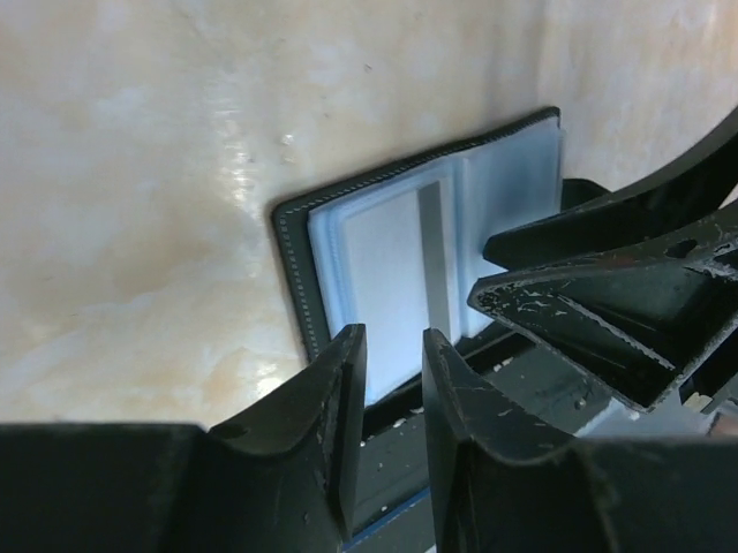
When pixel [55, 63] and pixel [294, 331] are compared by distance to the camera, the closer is pixel [55, 63].
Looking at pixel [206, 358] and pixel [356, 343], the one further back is pixel [206, 358].
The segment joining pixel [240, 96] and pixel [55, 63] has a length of 4.7cm.
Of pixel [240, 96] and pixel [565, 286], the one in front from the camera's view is pixel [240, 96].
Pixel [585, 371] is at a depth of 19.1cm.
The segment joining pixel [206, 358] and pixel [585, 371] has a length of 14.2cm.
